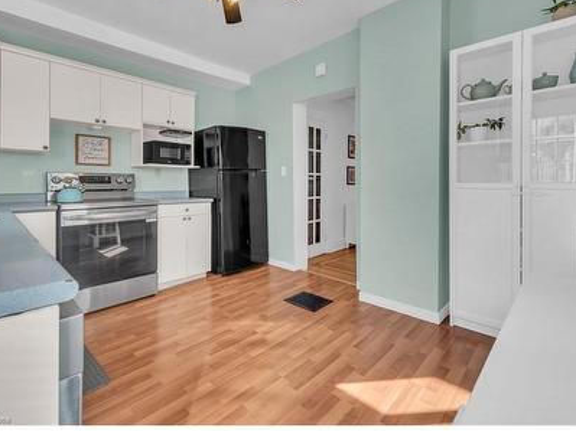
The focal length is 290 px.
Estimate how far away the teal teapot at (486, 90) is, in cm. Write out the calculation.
Edges: (459, 92), (506, 84)
True span ≈ 34.9 cm
Apparent span = sqrt((506 - 459)^2 + (92 - 84)^2) = 48 px
Depth = focal length * true span / apparent span = 290 * 34.9 / 48 = 210.9 cm
